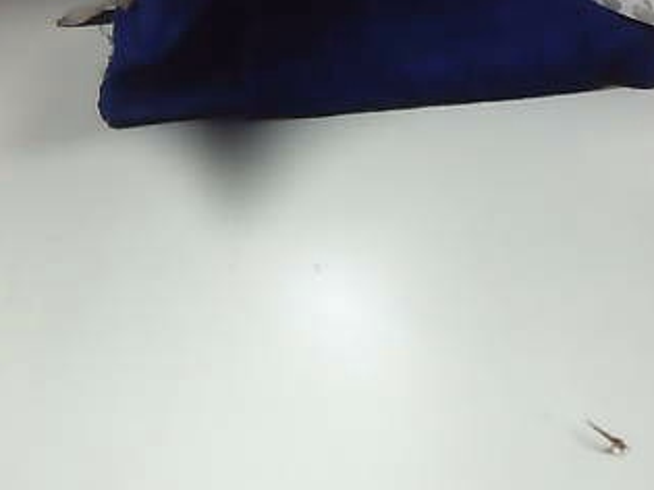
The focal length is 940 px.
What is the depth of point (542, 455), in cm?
18.8
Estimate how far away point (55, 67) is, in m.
0.361
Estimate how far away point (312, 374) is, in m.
0.209
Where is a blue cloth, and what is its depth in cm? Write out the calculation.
Pixel: (320, 25)
Opposite edges: (115, 34), (600, 7)
Span in pixels = √((600 − 115)² + (34 − 7)²) = 486 px
True span ≈ 18.3 cm
Distance = focal length × true span ÷ span in pixels = 940 × 18.3 ÷ 486 = 35.4 cm
